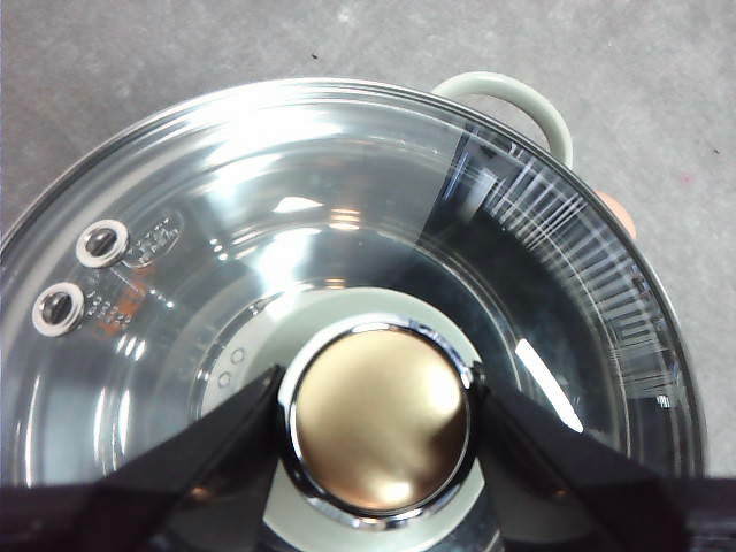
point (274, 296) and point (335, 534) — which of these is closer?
point (335, 534)

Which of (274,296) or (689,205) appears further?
(689,205)

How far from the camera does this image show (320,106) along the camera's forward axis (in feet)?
0.65

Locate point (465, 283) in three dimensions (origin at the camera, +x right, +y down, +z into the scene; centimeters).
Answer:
(3.9, 0.3, 22.7)

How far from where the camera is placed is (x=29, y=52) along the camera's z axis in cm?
32.5

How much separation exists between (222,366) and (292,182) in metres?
0.08

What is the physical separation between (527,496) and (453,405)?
0.073ft

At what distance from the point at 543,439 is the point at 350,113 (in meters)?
0.15

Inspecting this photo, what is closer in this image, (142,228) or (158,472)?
(158,472)

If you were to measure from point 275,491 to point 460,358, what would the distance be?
0.187 feet

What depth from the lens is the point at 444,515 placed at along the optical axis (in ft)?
0.42

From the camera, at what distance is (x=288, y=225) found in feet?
0.69

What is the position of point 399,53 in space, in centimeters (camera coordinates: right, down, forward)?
(1.6, -15.5, 36.3)

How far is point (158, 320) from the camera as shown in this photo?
195mm

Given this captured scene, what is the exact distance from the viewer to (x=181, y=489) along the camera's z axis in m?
0.08

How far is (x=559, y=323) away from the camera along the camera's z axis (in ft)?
0.70

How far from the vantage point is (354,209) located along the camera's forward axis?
0.706 feet

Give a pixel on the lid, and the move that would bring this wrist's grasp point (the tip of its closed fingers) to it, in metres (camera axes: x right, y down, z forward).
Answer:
(345,230), offset (-0.013, -0.046, 0.083)
